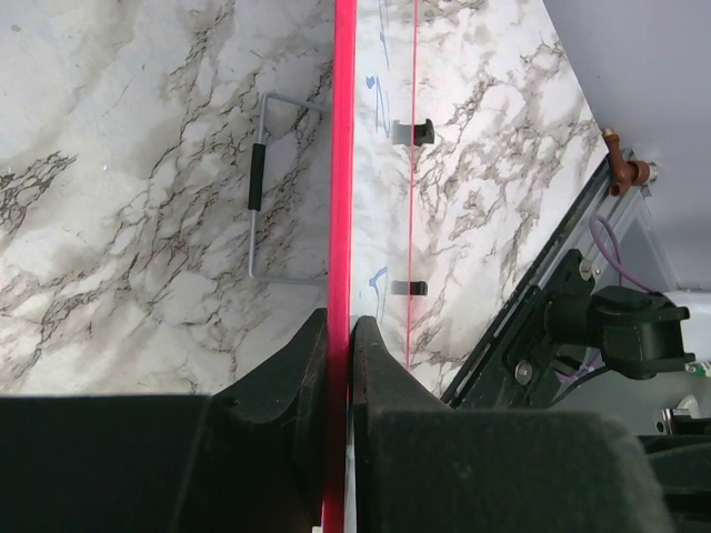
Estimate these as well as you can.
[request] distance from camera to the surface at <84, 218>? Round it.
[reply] 29 cm
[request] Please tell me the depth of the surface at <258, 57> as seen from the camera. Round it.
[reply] 35 cm
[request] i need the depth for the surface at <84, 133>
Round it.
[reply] 29 cm
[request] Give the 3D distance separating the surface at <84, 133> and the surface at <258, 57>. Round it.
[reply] 15 cm
